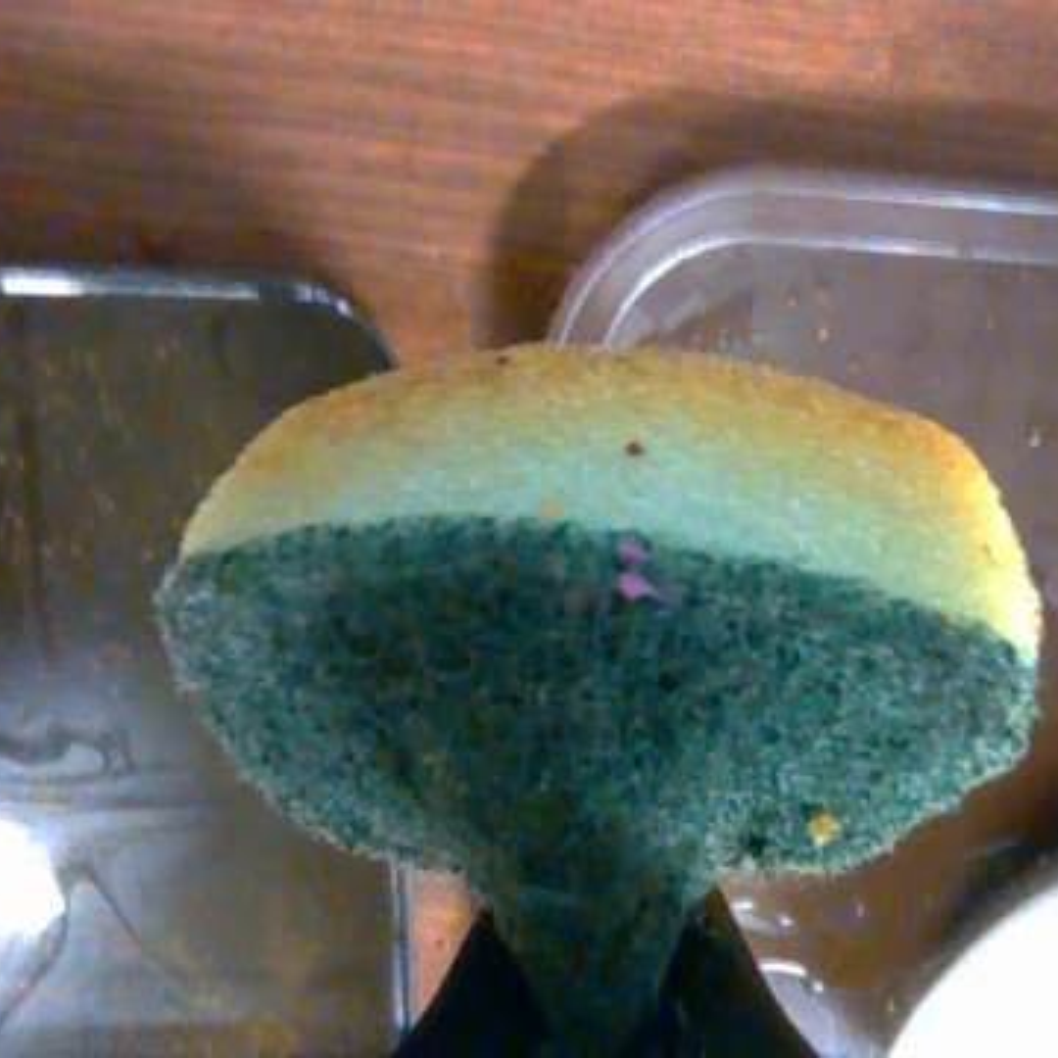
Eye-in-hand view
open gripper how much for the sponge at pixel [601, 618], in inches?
about 2.5 in
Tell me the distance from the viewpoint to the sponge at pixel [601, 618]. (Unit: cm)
about 6.7 cm
